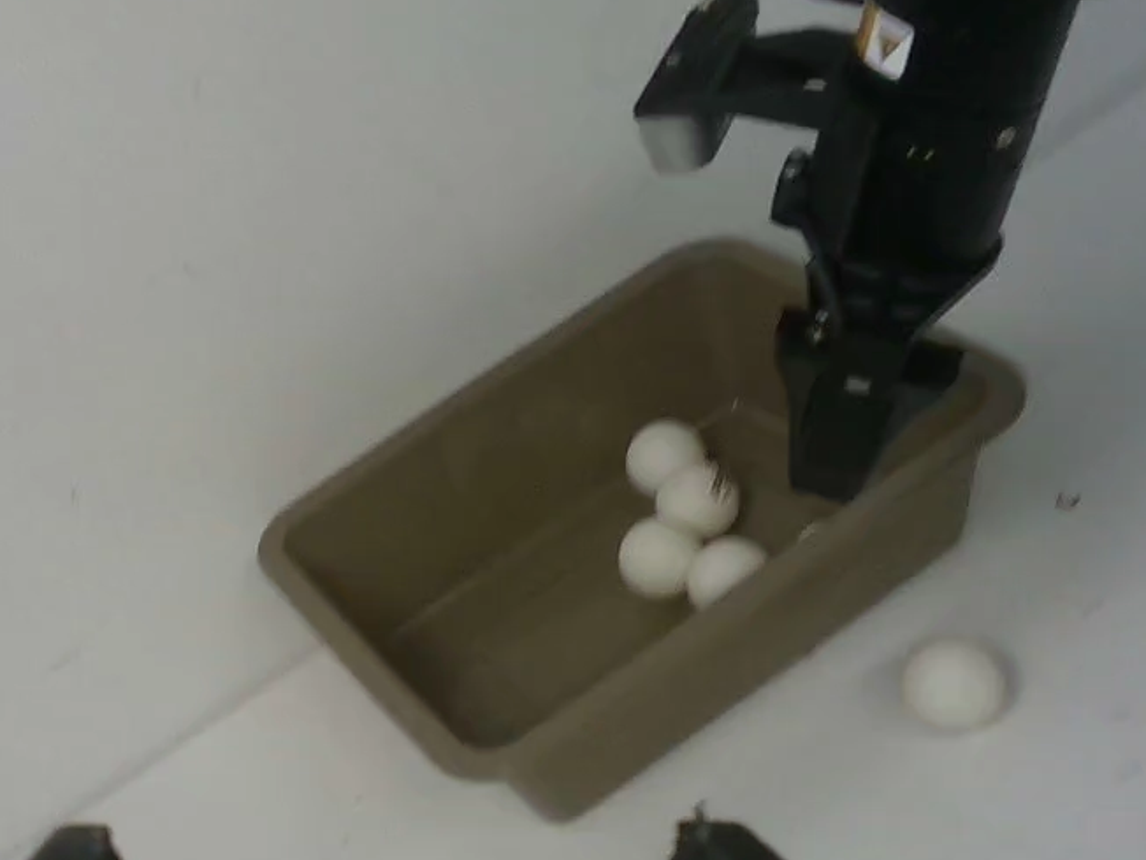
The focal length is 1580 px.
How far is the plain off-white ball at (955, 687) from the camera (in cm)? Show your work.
Actual span ≈ 3.5 cm
Opposite edges: (955, 641), (955, 728)
Span in pixels = 728 - 641 = 87 px
Depth = focal length * actual span / span in pixels = 1580 * 3.5 / 87 = 63.6 cm
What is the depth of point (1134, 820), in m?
0.599
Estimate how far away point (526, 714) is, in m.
0.745
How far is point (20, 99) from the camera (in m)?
0.629
